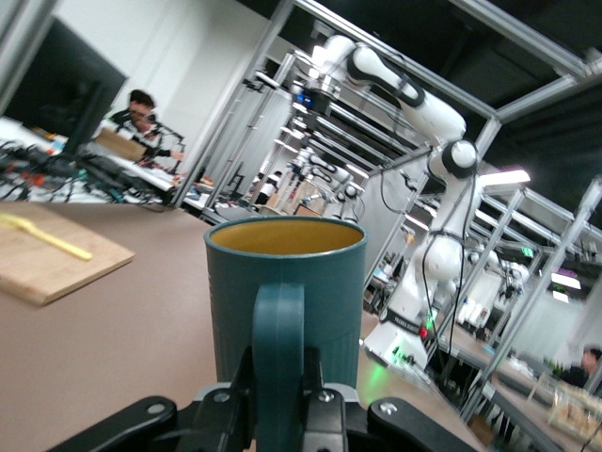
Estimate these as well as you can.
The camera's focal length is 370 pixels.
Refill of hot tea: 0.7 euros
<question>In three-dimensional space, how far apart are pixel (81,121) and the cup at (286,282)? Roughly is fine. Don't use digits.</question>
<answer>One hundred thirty-three centimetres.</answer>
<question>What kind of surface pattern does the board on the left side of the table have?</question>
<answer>It has a light wood grain look.</answer>
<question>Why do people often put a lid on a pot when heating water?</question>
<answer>A lid keeps the heat in, so the water boils faster.</answer>
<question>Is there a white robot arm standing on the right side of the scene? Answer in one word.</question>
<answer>Yes</answer>
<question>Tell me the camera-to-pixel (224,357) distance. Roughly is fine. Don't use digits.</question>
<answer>Seventeen centimetres.</answer>
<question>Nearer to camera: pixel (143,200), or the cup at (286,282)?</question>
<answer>The cup at (286,282).</answer>
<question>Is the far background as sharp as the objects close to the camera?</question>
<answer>No, the far background looks softer and blurrier than the nearby objects.</answer>
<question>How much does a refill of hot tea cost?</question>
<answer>0.7 euros</answer>
